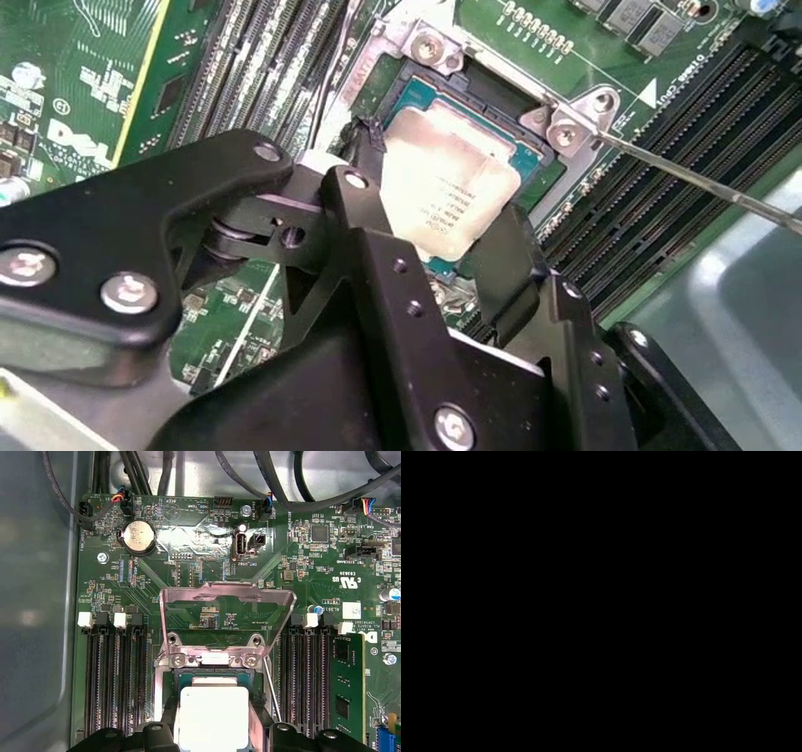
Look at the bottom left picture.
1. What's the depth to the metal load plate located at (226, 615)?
0.166 m
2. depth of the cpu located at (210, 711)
0.146 m
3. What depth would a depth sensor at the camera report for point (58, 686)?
0.146 m
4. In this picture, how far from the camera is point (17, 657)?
0.110 m
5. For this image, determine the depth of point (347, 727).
0.145 m
